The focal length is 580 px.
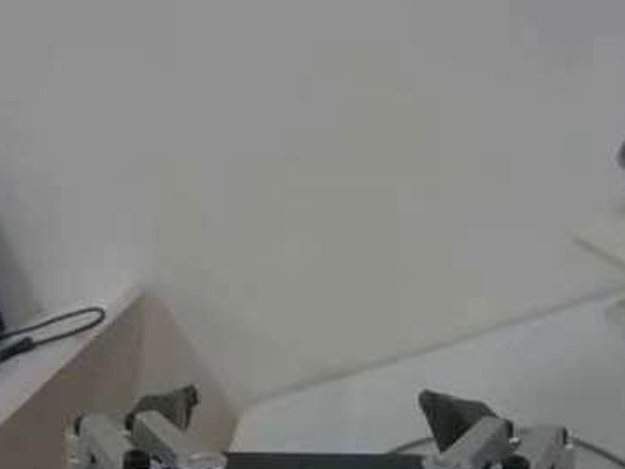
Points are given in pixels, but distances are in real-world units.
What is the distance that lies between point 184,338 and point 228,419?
121 mm

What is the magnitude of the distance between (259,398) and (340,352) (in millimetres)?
123

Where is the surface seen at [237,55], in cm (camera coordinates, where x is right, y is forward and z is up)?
(-8.4, 64.7, 19.8)

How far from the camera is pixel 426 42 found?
621 millimetres

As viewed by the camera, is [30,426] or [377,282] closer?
[377,282]

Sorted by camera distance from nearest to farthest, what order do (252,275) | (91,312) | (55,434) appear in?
(91,312) → (252,275) → (55,434)

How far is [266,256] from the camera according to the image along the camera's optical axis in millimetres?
689

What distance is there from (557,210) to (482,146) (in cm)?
10.8

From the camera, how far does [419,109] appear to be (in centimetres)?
63.5

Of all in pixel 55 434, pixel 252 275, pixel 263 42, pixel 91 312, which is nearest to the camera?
pixel 91 312

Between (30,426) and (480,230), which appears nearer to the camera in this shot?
(480,230)

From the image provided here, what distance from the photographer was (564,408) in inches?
19.64

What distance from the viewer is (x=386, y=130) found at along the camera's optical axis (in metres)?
0.644

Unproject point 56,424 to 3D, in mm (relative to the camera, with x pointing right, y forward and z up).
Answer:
(-352, 765, -261)

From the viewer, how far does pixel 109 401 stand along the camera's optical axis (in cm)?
75.2

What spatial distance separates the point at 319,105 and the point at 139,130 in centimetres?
21.4

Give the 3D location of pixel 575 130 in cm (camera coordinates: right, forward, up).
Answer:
(27.4, 62.1, 10.8)

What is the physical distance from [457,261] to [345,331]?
0.508 feet

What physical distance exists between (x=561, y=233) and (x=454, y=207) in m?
0.118

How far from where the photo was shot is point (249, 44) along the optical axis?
0.643 meters

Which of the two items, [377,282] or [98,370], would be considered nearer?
[377,282]

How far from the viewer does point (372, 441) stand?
55.3 cm

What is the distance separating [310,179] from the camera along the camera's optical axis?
665 millimetres
